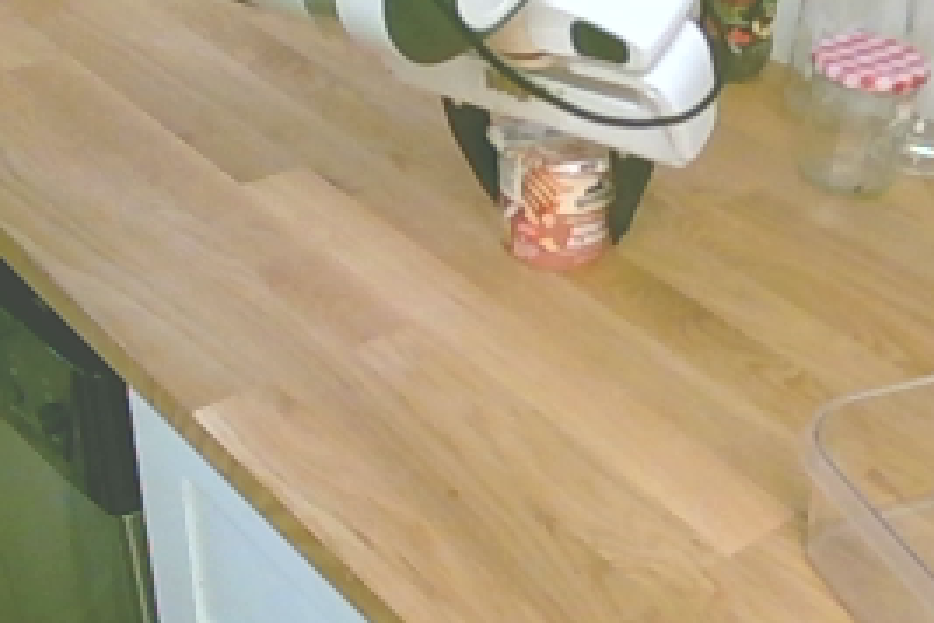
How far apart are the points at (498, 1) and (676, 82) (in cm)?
13.4
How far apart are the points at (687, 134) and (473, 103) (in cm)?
14.6
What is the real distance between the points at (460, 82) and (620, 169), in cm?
10.4
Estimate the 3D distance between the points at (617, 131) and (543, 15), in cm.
9.3
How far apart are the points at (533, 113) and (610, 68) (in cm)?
8.5
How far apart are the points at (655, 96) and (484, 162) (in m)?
0.173
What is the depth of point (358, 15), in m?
0.583
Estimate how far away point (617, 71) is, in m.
0.701
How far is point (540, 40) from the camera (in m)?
0.692
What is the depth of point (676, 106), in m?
0.709
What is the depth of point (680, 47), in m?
0.705
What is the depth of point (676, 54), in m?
0.703
